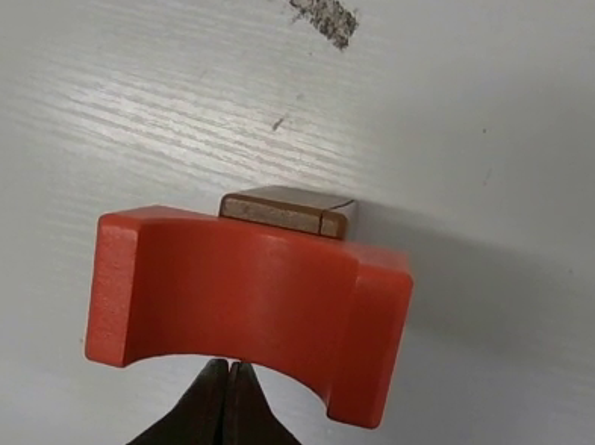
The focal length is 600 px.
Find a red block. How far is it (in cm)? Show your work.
Location: (239, 295)
Edge pixels: (94, 274), (398, 344)
Span in pixels = sqrt((398 - 94)**2 + (344 - 274)**2) = 312 px
Physical span ~ 5.8 cm
Depth = focal length * physical span / span in pixels = 600 * 5.8 / 312 = 11.2 cm
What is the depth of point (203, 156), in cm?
19.3
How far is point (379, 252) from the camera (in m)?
0.122
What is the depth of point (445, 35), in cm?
17.1
